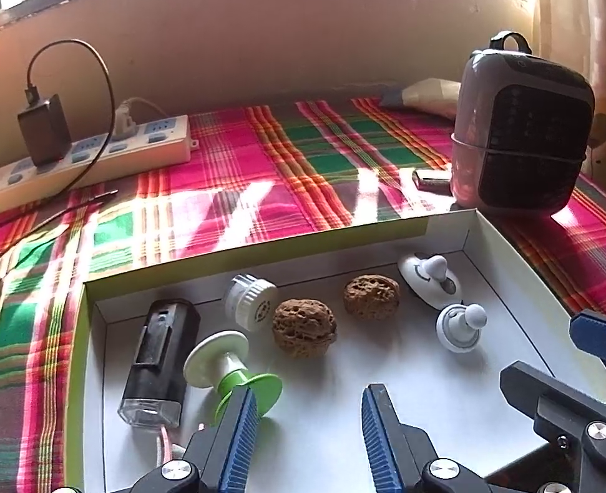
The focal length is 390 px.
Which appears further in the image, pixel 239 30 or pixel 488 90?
pixel 239 30

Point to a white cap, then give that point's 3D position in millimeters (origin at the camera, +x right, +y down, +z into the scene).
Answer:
(250, 300), at (-25, 26, 182)

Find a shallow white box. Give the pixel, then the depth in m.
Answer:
[339, 416], 0.162 m

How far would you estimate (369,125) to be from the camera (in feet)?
1.420

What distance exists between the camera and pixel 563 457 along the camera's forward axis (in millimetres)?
136

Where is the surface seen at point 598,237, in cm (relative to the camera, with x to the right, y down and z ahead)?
(27.1, -1.9, 28.0)

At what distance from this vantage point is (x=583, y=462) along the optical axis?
7.1 cm

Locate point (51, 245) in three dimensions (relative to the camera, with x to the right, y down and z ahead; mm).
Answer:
(-205, -8, 266)

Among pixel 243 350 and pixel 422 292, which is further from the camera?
pixel 422 292

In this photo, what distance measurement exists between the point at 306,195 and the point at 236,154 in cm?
10.6

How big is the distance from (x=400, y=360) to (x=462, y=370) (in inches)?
1.35

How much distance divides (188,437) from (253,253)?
0.099m

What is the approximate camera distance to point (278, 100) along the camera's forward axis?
49.6 cm

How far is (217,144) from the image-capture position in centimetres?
38.9

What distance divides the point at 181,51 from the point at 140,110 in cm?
10.6

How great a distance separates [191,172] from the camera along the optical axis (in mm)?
342

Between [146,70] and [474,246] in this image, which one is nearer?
[474,246]

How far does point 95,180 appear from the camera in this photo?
33.7 cm

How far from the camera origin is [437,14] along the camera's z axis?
478 millimetres

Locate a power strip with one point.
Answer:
(84, 161)
